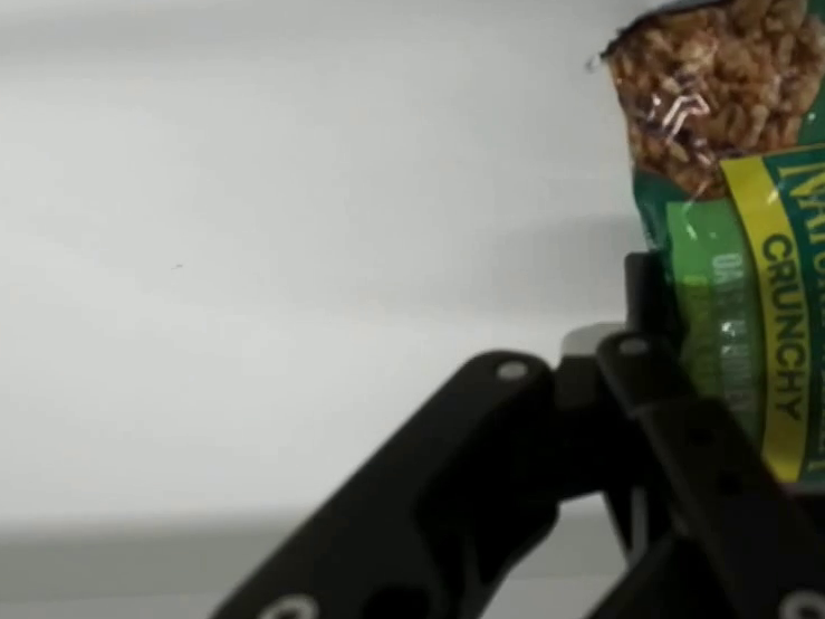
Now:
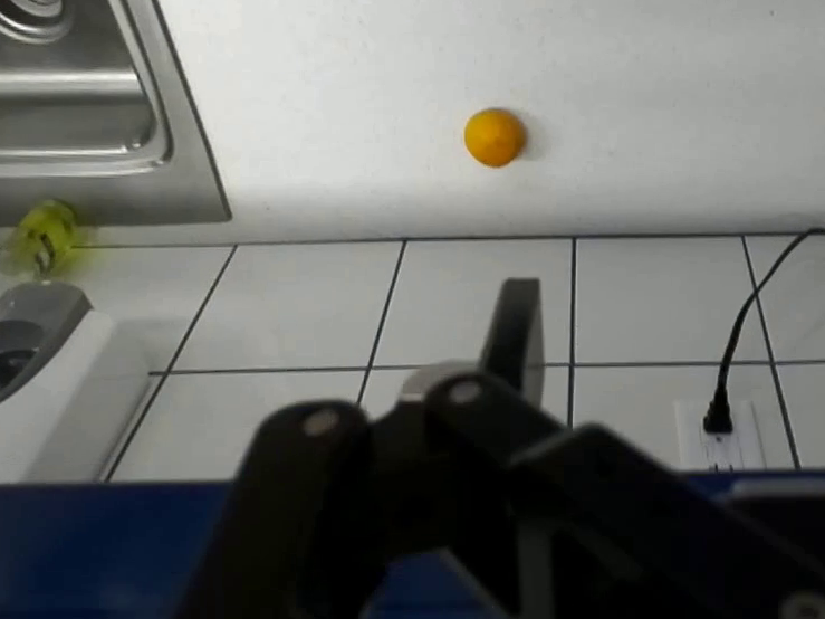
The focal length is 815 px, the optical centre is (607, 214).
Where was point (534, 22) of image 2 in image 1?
out of view
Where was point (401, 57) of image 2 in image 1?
out of view
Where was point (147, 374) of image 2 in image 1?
hidden
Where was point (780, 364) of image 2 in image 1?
hidden
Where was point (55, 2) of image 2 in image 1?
out of view
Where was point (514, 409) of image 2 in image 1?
on the gripper
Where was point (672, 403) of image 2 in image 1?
hidden
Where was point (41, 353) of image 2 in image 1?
out of view
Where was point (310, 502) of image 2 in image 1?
on the gripper
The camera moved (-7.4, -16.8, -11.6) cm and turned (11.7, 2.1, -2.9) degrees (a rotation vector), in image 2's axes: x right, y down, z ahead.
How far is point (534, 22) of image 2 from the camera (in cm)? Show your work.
Same point in image 1: out of view, so can't triangulate
Depth by eye ≈ 81.6 cm
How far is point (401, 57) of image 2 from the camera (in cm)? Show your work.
Same point in image 1: out of view, so can't triangulate
Depth by eye ≈ 83.8 cm
